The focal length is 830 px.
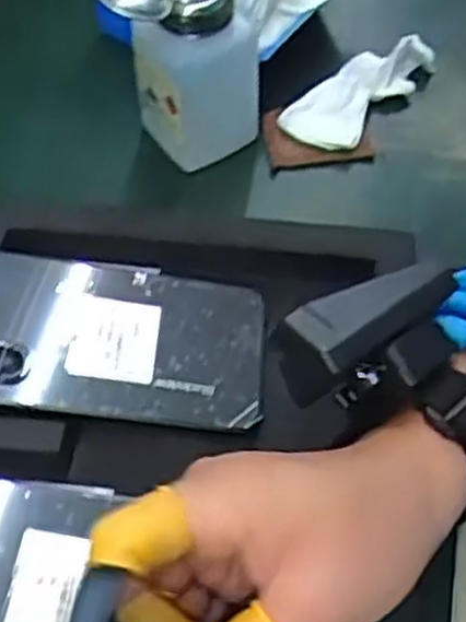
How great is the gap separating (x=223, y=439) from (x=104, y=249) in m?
0.120

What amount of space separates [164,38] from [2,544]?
0.247 metres

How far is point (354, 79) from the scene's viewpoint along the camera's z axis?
49.2cm

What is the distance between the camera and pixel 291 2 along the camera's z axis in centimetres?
48.8

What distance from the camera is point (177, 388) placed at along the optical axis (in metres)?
0.378

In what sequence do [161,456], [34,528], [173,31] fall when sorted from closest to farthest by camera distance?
[34,528], [161,456], [173,31]

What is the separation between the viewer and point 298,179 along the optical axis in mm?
480

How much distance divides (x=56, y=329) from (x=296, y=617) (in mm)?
191

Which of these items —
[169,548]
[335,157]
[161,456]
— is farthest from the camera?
[335,157]

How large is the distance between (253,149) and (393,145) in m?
0.081

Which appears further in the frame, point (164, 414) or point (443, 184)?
point (443, 184)

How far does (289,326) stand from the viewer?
0.288 meters

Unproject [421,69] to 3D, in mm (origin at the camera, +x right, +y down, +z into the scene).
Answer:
(117, -150, 520)

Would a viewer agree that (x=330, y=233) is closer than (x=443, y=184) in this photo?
Yes

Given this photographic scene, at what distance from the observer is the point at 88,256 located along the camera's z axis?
43.0 centimetres

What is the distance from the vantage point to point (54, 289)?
393mm

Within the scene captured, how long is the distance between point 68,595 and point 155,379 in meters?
0.101

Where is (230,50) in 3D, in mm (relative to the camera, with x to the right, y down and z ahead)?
(-1, -131, 428)

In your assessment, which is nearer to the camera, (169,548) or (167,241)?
(169,548)

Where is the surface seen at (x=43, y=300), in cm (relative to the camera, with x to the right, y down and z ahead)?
(-8.8, -0.5, 39.0)

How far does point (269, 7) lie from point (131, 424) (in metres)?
0.254

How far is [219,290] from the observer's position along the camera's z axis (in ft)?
1.346

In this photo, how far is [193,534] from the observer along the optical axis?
23.6 centimetres
